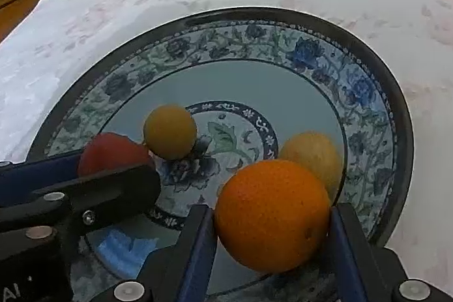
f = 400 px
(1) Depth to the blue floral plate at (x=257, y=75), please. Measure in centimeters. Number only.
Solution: 19.9
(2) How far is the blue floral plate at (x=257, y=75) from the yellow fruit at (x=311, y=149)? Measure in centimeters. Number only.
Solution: 6.9
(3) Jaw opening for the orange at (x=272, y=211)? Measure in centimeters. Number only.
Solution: 3.3
